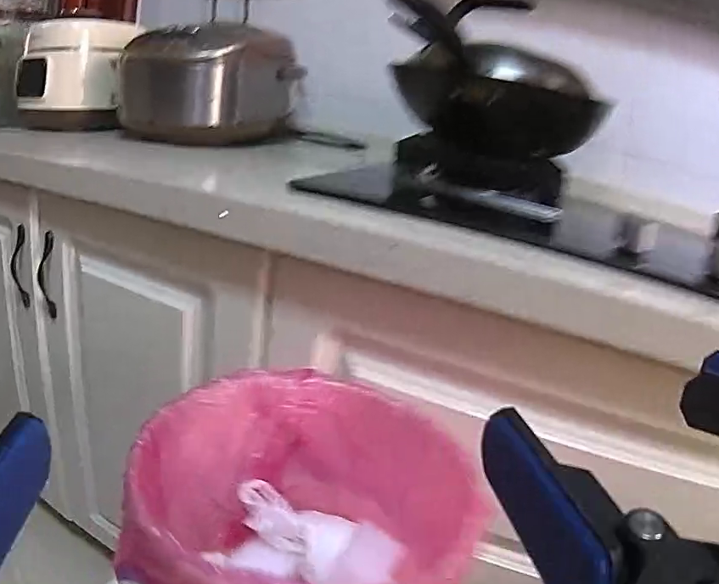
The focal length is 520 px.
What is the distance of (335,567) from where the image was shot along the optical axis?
1.332 ft

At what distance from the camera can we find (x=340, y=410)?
43.2 cm

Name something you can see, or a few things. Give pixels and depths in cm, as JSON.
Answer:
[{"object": "black wok", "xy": [499, 111], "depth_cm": 54.6}]

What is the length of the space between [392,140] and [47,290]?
0.684 meters

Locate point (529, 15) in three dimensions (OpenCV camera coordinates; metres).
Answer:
(0.332, -0.495, 0.835)

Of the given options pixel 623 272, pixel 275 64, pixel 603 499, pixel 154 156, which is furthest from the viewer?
pixel 275 64

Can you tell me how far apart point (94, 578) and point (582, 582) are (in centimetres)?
106.3

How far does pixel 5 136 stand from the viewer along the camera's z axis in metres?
0.756

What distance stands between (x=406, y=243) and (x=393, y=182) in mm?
207

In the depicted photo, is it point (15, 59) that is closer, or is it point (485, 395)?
point (485, 395)

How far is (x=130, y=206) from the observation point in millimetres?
512

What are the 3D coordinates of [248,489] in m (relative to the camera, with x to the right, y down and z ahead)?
(-0.095, 0.179, 0.442)

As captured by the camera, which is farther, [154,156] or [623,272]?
[154,156]

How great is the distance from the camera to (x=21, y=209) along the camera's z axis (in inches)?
24.67

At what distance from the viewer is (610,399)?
40.0 cm

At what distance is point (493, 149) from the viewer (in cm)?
60.2

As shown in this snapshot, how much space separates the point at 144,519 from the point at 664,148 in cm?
95.6

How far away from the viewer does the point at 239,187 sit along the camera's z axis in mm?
505
